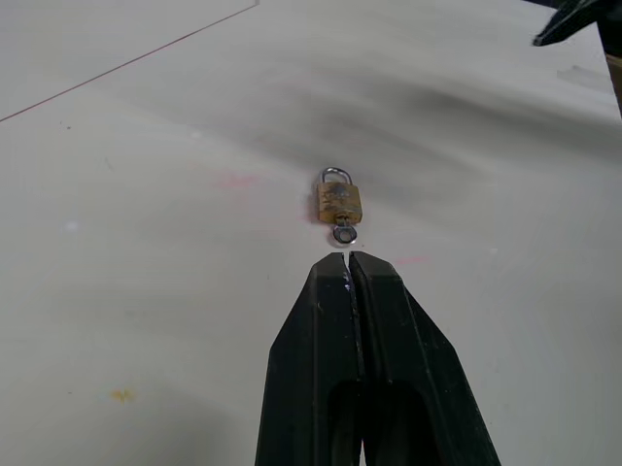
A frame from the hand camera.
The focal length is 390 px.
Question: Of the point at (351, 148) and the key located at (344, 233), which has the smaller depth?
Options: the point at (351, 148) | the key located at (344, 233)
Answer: the key located at (344, 233)

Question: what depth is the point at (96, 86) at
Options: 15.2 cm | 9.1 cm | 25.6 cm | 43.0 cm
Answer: 25.6 cm

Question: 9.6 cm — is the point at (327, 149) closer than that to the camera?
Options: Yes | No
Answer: No

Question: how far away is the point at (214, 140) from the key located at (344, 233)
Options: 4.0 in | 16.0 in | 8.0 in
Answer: 4.0 in

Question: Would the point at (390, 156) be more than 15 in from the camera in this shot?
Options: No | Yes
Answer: No

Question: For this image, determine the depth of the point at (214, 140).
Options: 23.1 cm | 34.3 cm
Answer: 23.1 cm

